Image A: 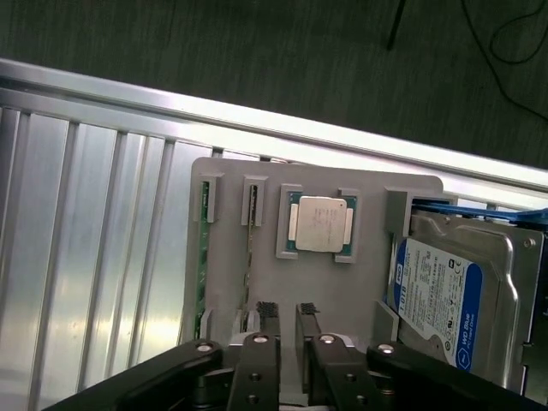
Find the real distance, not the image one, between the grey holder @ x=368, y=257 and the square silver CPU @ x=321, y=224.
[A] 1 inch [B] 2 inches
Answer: B
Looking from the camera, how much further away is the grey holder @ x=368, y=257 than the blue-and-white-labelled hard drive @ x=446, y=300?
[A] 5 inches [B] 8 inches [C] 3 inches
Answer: C
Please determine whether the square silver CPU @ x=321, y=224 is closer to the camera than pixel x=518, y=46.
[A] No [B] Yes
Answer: B
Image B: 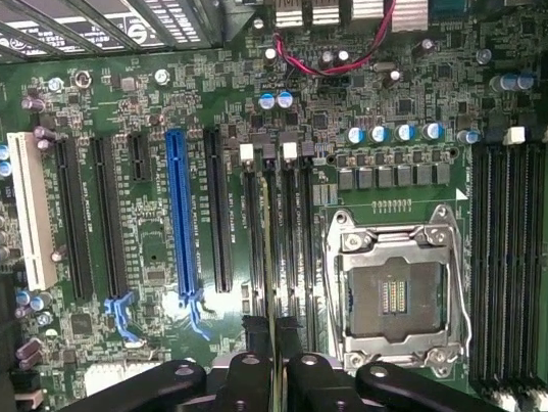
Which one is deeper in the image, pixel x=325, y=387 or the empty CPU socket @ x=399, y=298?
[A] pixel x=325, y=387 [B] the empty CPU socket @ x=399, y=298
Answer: B
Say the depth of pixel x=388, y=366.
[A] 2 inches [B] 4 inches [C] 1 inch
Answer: B
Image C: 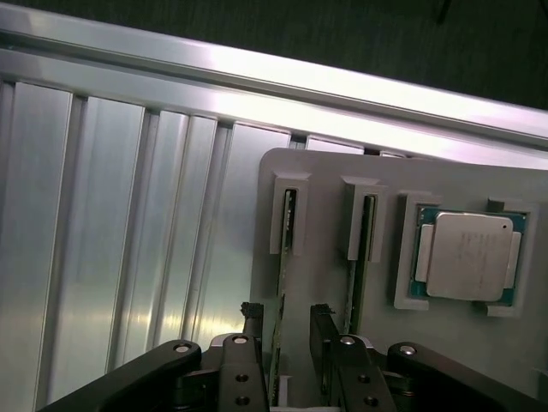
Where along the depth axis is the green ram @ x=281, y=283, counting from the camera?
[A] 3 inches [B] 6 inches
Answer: B
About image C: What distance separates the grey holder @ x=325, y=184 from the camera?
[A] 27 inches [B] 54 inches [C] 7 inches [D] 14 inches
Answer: C
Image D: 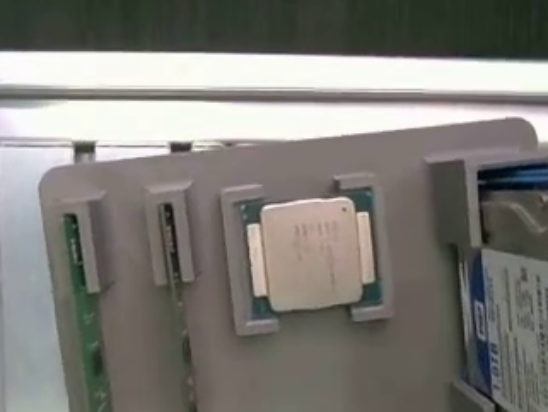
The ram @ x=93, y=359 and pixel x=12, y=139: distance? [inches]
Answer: 4 inches.
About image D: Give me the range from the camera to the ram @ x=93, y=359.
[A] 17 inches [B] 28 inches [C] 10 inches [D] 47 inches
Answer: C
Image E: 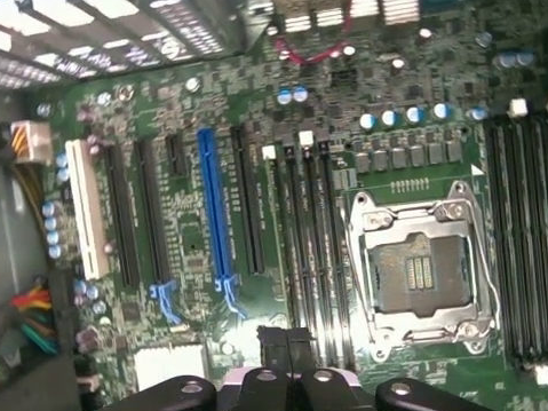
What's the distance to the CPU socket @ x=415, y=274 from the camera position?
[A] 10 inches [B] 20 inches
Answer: A
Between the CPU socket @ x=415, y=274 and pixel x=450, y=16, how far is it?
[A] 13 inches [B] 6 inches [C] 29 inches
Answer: B
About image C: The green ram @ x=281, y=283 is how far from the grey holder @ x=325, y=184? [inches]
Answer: 2 inches.
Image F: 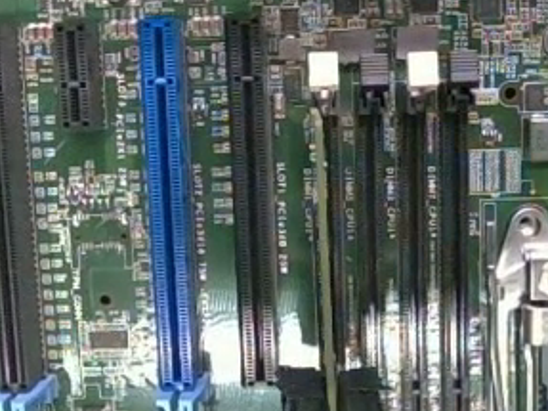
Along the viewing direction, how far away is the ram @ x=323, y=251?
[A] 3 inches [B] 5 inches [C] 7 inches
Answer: C
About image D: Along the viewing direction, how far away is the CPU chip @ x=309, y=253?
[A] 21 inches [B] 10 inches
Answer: B
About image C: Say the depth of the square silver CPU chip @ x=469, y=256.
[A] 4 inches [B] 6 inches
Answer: B
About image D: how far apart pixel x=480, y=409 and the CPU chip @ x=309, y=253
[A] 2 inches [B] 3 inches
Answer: B
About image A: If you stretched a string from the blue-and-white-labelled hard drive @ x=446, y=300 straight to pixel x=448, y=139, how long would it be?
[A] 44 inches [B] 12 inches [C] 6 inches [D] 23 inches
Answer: A
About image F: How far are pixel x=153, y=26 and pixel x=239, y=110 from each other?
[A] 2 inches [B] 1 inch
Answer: B
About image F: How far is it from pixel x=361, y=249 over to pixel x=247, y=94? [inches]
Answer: 2 inches.
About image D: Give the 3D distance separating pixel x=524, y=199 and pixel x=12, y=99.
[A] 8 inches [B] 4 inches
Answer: A
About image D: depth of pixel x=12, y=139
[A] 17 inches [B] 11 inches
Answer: B
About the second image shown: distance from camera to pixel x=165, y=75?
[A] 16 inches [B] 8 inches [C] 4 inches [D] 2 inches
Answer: B
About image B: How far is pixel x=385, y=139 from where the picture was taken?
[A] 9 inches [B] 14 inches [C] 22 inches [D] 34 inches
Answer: A
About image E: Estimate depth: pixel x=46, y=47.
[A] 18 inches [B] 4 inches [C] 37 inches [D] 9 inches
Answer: D
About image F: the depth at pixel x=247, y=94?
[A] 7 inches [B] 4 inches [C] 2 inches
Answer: A
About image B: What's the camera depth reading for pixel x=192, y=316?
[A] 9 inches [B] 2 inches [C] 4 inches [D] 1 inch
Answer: A
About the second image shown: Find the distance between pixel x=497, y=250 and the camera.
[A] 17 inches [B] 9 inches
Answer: B
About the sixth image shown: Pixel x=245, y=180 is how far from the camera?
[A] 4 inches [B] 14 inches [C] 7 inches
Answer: C
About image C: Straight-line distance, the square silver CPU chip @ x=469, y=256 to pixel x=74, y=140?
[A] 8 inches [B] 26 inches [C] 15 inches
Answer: A
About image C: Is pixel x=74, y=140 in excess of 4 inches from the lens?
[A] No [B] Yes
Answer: B
